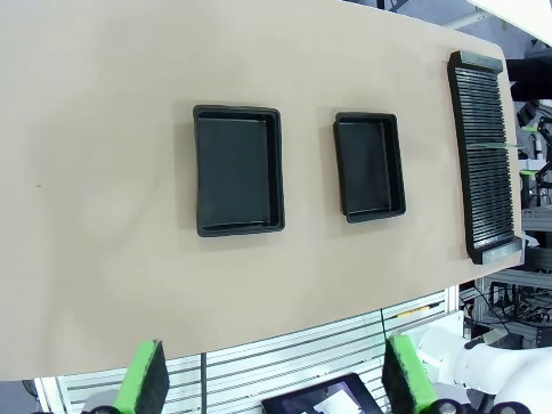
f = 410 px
nearer to lens (the spot at [323, 39] / the rack at [484, 160])	the spot at [323, 39]
range to the spot at [262, 164]	25 in
larger camera distance the spot at [261, 131] or the spot at [102, 273]	the spot at [261, 131]
distance camera to the spot at [445, 249]	33 in
the spot at [460, 362] z distance from camera	34 in
the spot at [110, 107] depth value	21 in
